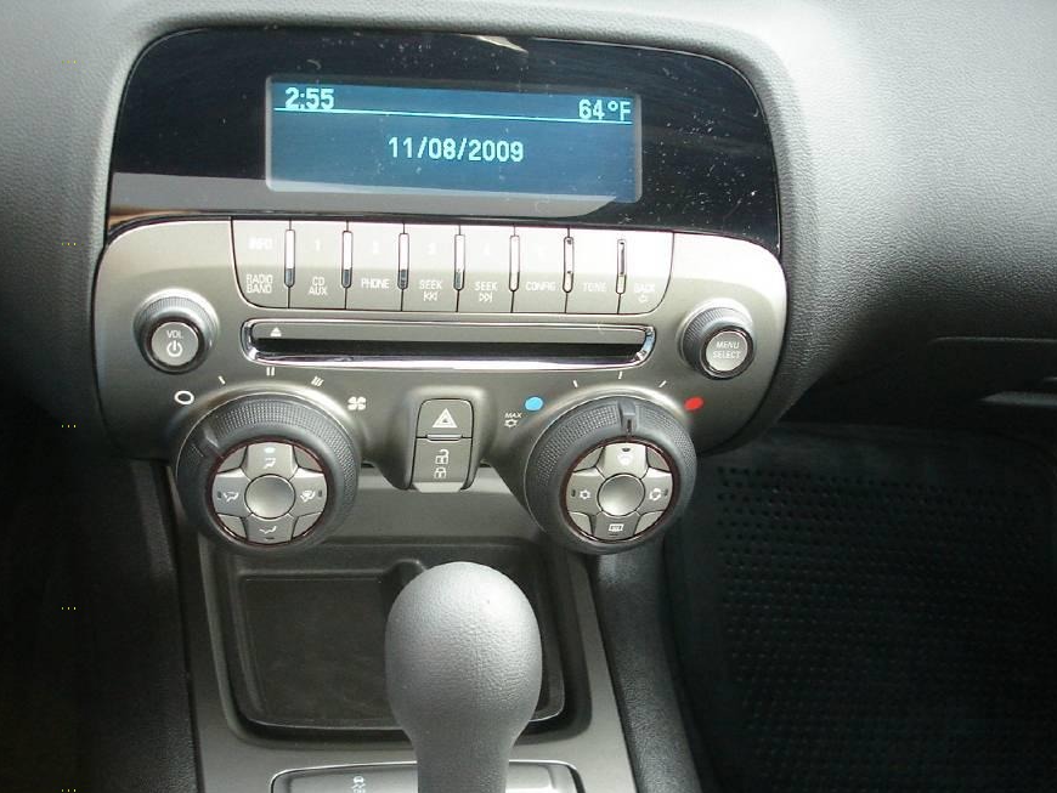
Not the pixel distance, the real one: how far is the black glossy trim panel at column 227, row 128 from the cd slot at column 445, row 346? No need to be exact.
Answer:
106 mm
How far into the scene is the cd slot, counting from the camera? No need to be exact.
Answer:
713 mm
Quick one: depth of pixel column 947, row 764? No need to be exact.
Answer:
916 mm
